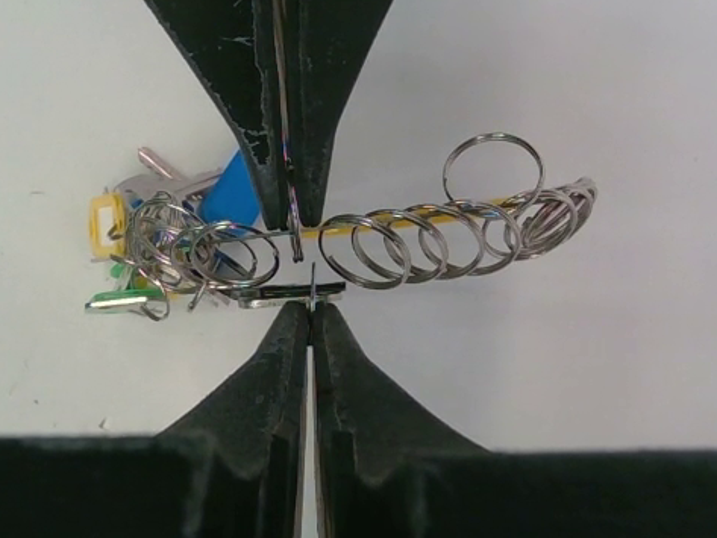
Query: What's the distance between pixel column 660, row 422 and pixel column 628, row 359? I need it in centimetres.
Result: roughly 4.7 centimetres
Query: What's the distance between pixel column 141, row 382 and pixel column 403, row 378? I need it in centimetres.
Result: roughly 12.4 centimetres
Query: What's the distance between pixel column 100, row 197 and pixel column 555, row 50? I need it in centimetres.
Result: roughly 25.1 centimetres
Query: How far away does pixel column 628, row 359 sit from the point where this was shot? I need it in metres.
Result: roughly 0.386 metres
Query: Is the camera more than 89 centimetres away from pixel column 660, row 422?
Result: no
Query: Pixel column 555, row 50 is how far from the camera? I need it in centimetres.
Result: roughly 35.6 centimetres
